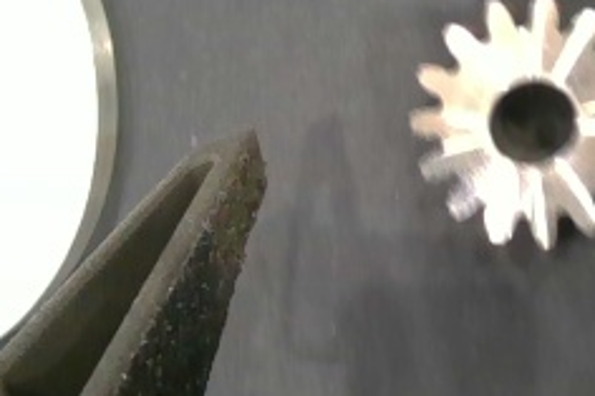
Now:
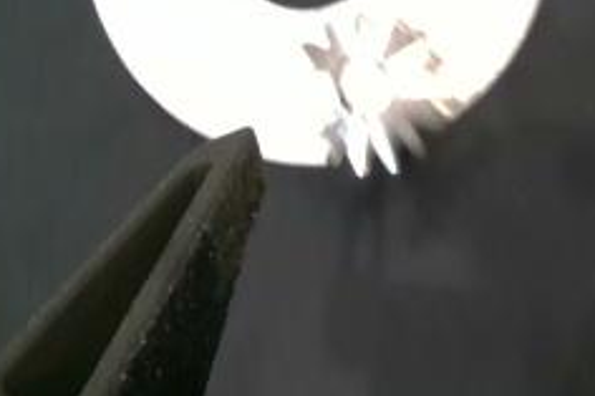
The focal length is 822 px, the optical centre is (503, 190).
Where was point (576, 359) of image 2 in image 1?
out of view
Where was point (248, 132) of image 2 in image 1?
on the gripper
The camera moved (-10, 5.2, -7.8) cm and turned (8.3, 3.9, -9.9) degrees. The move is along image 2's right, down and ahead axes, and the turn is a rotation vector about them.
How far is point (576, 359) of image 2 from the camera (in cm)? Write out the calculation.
In image 1: out of view, so can't triangulate
Estimated depth ≈ 25.1 cm
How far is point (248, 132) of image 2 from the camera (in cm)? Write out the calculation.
In image 1: it moves with the camera, so can't triangulate
Estimated depth ≈ 12.5 cm
